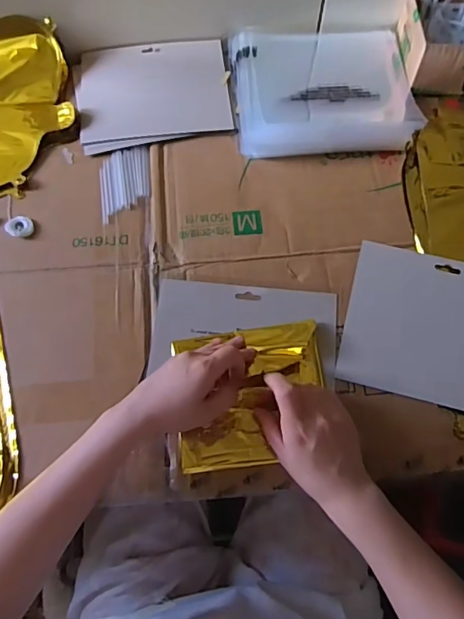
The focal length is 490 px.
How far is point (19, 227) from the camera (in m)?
0.559
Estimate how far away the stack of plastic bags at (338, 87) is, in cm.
63.7
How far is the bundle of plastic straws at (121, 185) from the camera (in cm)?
60.0
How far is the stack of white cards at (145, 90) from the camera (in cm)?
64.2
